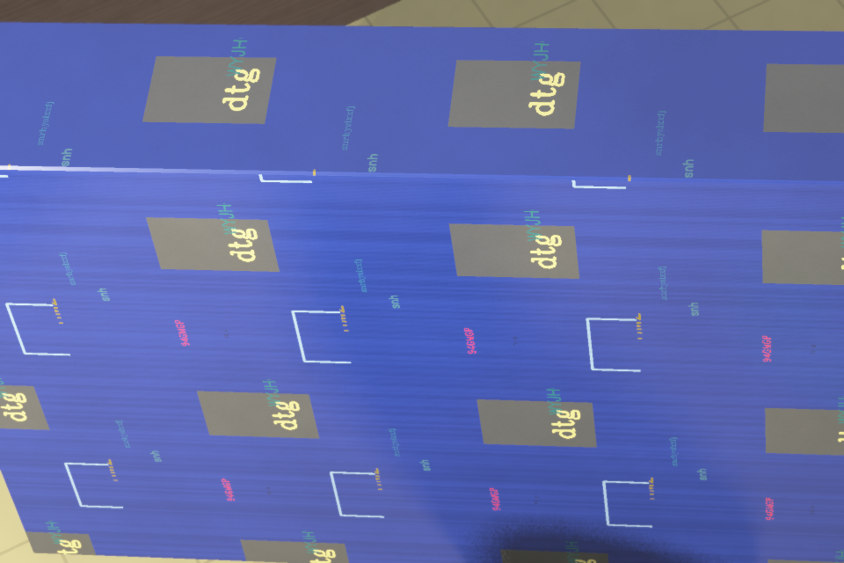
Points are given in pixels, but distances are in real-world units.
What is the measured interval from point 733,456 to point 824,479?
0.03m

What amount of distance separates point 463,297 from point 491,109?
0.06 metres

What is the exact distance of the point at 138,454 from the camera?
94.0 cm

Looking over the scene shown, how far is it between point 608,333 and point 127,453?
0.18 meters

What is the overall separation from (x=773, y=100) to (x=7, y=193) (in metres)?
0.22

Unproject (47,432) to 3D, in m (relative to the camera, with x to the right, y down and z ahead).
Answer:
(-0.120, 0.049, 0.935)

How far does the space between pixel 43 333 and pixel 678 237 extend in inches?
8.02

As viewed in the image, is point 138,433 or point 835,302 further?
point 138,433

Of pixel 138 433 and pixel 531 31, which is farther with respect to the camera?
pixel 138 433

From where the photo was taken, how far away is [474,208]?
816mm

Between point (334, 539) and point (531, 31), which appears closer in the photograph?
point (531, 31)

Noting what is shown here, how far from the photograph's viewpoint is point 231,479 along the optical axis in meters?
0.95

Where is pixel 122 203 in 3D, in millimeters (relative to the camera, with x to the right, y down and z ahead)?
(-86, -22, 832)

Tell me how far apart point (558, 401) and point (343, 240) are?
97 millimetres

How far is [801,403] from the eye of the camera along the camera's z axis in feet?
2.88

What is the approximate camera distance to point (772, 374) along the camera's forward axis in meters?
0.87

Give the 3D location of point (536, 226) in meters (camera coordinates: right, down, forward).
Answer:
(0.032, -0.016, 0.820)

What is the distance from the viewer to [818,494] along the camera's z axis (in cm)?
91.6

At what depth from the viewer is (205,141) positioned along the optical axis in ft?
2.70

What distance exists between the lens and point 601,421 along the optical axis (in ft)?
2.94

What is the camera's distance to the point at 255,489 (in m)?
0.95
